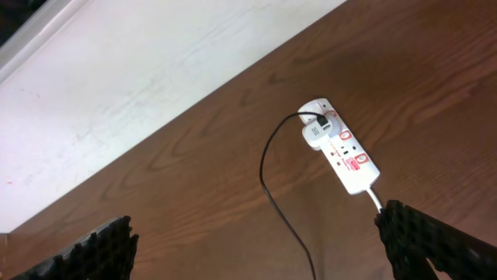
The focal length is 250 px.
<question>how far do I still have to push forward to be even with the white adapter at column 328, row 136</question>
<answer>approximately 35.9 cm</answer>
<question>left/right distance from the fingertips to the white adapter at column 328, row 136</question>
<answer>15.2 cm to the right</answer>
